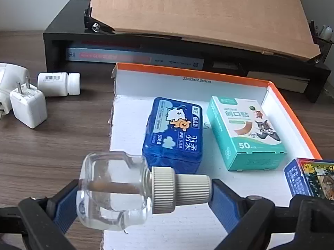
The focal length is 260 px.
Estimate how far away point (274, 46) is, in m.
0.339
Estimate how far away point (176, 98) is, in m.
0.351
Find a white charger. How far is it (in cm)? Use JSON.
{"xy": [28, 107], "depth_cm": 26.0}
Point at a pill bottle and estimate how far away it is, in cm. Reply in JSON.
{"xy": [59, 84], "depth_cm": 31.4}
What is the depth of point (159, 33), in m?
0.319
